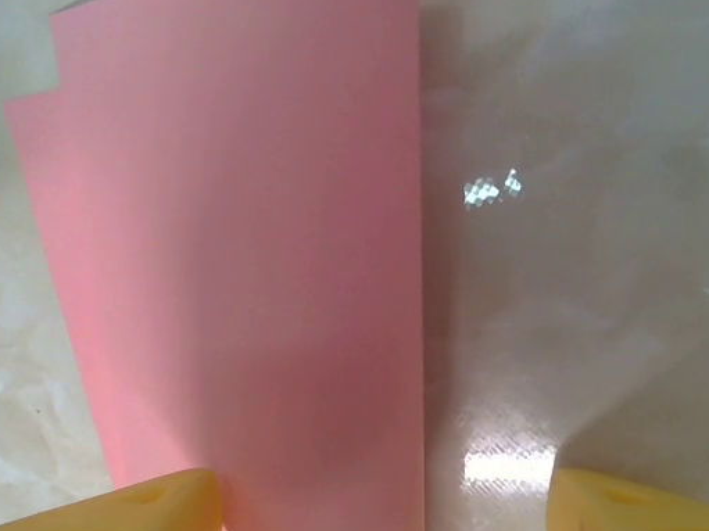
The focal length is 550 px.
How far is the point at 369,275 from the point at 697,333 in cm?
5.0

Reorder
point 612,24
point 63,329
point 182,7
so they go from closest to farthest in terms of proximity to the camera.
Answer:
point 612,24
point 182,7
point 63,329

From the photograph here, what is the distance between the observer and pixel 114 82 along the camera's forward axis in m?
0.100

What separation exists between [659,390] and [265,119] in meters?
0.074

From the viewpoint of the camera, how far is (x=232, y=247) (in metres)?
0.094

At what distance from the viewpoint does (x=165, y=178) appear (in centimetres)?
9.7

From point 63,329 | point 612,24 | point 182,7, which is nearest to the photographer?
point 612,24

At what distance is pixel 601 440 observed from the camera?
0.084m

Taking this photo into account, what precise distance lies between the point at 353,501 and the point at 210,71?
79 mm

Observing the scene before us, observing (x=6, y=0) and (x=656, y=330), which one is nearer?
(x=656, y=330)

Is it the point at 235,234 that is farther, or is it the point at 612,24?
the point at 235,234

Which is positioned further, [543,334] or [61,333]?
[61,333]

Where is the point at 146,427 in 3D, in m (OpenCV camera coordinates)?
(-0.043, 0.034, 0.113)

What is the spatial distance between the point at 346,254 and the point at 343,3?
3.8cm

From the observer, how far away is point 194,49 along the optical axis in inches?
3.60

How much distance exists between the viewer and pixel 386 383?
0.094 meters

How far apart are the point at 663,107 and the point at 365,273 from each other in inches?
1.93

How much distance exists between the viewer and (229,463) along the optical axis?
0.334 ft

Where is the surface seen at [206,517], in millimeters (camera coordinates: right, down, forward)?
(-24, 40, 87)

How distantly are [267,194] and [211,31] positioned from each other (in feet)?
0.090

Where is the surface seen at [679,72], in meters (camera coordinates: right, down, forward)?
(0.042, -0.025, 0.069)

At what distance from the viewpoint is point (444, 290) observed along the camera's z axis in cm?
8.9

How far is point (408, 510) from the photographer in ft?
0.326
